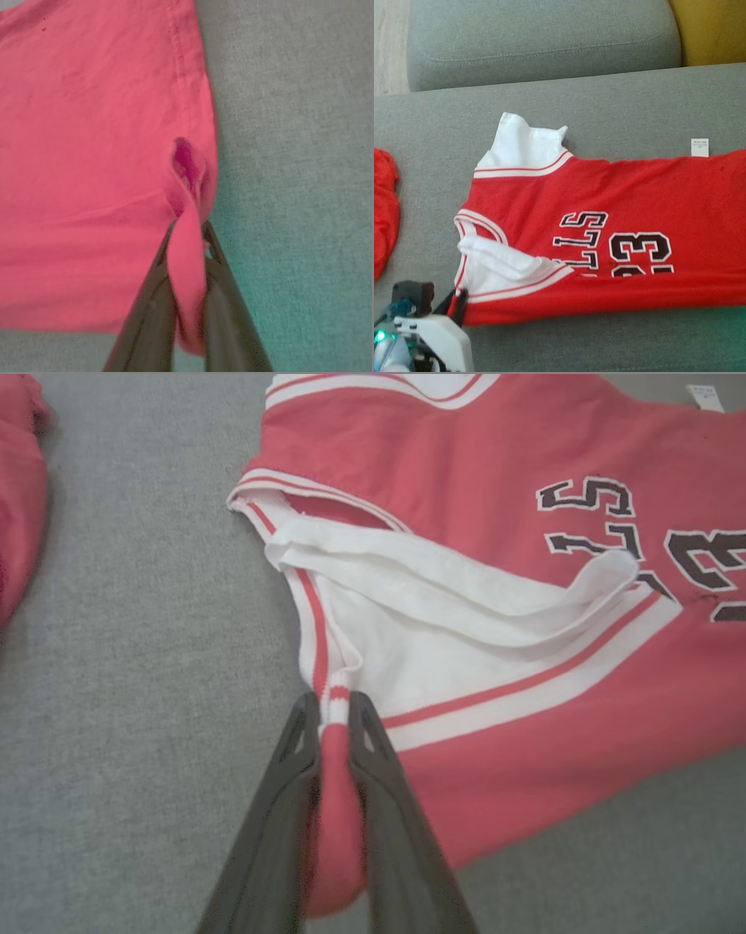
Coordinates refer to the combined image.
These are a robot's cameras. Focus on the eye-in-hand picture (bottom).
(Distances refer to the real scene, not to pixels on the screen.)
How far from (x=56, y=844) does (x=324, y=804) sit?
9.6 cm

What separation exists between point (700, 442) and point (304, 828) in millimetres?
340

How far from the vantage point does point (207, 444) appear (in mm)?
195

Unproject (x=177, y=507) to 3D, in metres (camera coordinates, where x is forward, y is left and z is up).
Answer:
(0.169, 0.090, 0.068)

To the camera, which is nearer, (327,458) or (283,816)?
(283,816)

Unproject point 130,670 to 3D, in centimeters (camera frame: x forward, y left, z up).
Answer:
(12.9, 8.8, -0.6)

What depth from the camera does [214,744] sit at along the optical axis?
0.410ft

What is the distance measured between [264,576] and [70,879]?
0.408 feet

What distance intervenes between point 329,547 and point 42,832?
0.139 m

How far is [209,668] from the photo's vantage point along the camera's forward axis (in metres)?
0.136

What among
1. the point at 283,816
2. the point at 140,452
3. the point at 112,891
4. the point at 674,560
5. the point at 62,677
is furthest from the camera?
the point at 674,560

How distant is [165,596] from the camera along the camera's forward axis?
5.71 inches

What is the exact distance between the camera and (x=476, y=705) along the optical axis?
0.463 ft

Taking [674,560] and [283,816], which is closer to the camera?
[283,816]

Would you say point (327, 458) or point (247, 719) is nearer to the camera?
point (247, 719)

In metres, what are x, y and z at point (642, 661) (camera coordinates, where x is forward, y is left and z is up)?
(0.162, -0.108, -0.003)

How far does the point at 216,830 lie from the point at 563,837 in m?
0.122

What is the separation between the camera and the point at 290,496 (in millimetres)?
173

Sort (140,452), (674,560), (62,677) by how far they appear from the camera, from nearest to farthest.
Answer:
(62,677), (140,452), (674,560)

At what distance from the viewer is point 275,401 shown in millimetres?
197

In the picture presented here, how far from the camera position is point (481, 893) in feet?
0.418

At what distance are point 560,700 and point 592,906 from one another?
74 millimetres

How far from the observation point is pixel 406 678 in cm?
14.1
